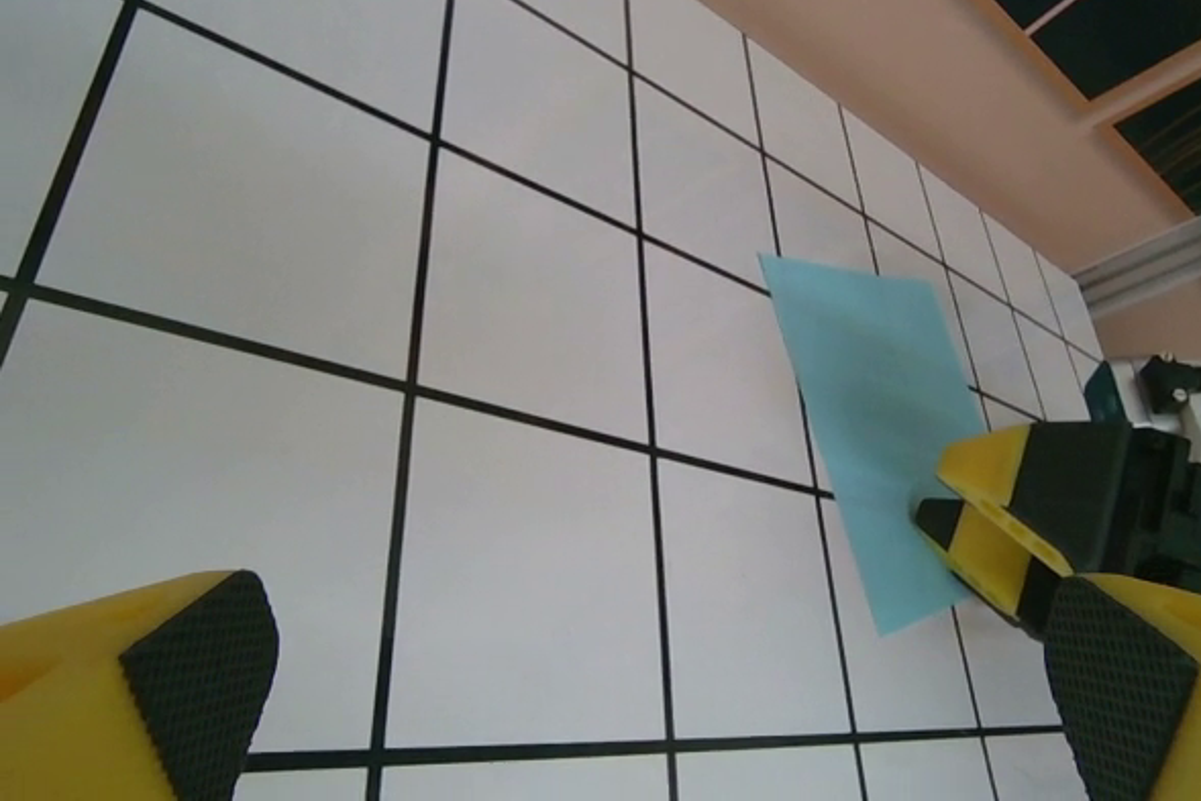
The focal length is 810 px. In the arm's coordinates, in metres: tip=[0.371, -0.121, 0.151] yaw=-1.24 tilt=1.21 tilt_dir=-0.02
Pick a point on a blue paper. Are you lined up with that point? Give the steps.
Blue paper: at (867, 337)
Going straight down, the gripper lands at: (233, 734)
Error right in the picture ~ 0.281 m
Error up in the picture ~ 0.228 m
Picture right, in the arm's axes = (cos(yaw), sin(yaw)) = (cos(-1.24), sin(-1.24)) = (0.325, -0.946)
Picture up, in the arm's axes = (-sin(yaw), cos(yaw)) = (0.946, 0.325)
Move = error right * picture right + error up * picture up = 0.281 * (0.325, -0.946) + 0.228 * (0.946, 0.325) = (0.307, -0.192) m
Goal = tip + move = (0.371, -0.121) + (0.307, -0.192) = (0.678, -0.313) m
Length of the move = sqrt(0.307**2 + (-0.192)**2) = 0.362 m
Lined up (within 0.02 m)? 0.362 >= 0.02, so no
